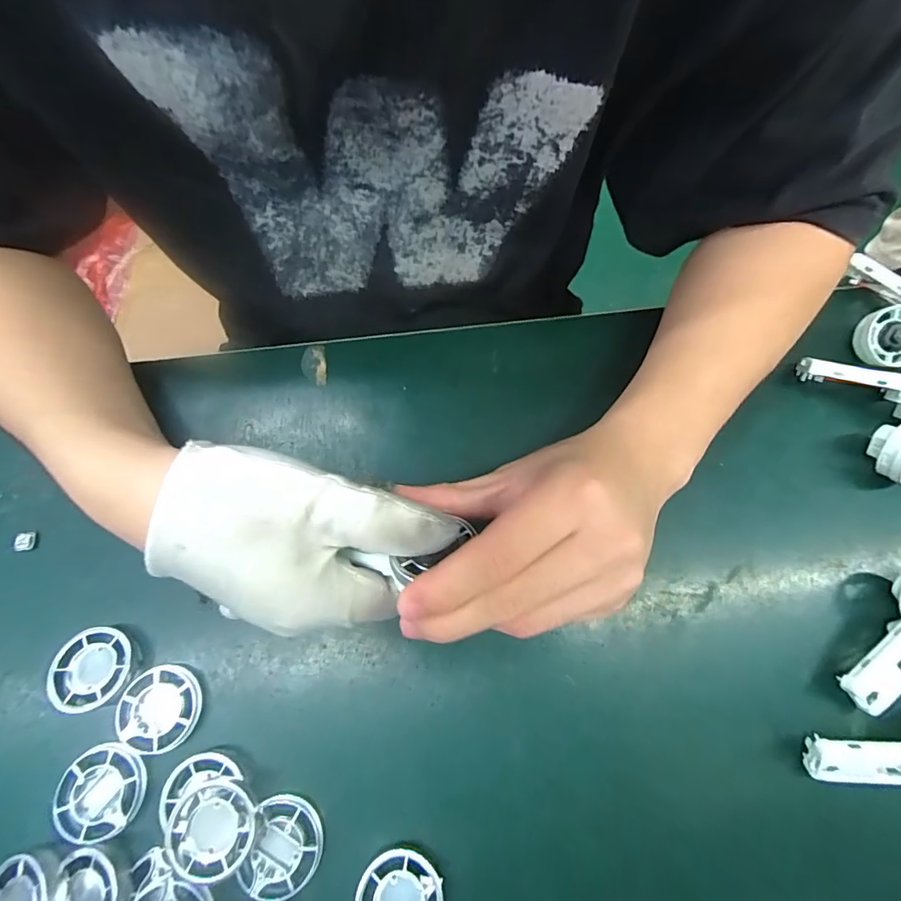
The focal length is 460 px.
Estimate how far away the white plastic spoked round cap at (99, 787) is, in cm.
21.8
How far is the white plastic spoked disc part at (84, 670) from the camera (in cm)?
23.8
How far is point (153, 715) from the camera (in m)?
0.23
